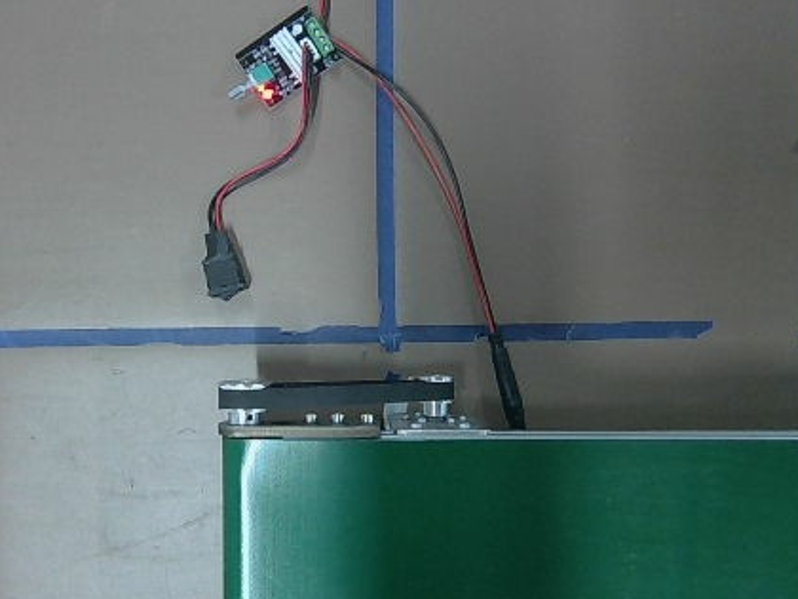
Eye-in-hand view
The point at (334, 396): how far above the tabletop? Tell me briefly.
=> Its height is 0.062 m.
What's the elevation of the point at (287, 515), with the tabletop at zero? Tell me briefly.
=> Its height is 0.078 m.
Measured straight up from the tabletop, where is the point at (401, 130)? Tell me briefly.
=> Its height is 0.000 m.
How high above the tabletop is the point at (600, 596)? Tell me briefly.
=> Its height is 0.076 m.
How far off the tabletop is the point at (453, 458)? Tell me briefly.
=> Its height is 0.077 m.
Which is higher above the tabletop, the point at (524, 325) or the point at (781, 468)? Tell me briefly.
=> It's the point at (781, 468).
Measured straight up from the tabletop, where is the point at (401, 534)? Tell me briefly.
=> It's 0.078 m up.
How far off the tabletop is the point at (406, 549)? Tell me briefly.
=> It's 0.078 m up.
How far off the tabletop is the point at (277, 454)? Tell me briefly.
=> It's 0.078 m up.
